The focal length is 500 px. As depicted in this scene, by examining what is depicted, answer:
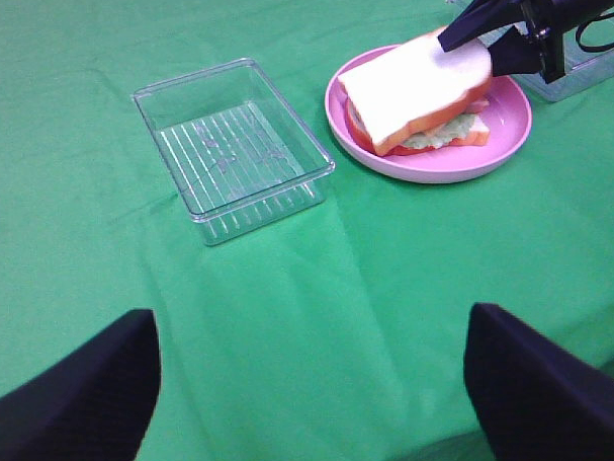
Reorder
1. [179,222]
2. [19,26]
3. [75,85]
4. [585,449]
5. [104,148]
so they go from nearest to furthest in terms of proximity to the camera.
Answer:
1. [585,449]
2. [179,222]
3. [104,148]
4. [75,85]
5. [19,26]

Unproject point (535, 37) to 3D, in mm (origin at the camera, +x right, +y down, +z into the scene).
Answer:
(200, -168, 432)

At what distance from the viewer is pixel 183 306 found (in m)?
0.404

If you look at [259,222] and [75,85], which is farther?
[75,85]

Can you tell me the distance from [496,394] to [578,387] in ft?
0.085

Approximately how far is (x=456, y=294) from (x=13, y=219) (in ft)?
1.306

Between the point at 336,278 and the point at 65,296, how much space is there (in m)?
0.221

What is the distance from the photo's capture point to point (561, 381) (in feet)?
0.275

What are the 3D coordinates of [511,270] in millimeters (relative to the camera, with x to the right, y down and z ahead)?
(172, 33, 423)

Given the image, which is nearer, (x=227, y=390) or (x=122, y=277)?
(x=227, y=390)

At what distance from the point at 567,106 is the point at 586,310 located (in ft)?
0.862

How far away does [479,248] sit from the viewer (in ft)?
1.434

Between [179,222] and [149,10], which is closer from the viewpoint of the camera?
[179,222]

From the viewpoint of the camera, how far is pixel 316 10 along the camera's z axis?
693 mm

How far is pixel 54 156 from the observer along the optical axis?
513mm

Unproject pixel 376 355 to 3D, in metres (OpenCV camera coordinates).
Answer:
(0.052, 0.093, 0.378)

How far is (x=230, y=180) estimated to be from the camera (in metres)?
0.489

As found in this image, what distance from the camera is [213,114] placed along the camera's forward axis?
21.72 inches

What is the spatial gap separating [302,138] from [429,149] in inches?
5.13

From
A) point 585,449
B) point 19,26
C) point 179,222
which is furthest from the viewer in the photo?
point 19,26

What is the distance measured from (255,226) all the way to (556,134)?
1.103 feet

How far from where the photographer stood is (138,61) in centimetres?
61.9

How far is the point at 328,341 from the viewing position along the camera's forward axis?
1.260ft
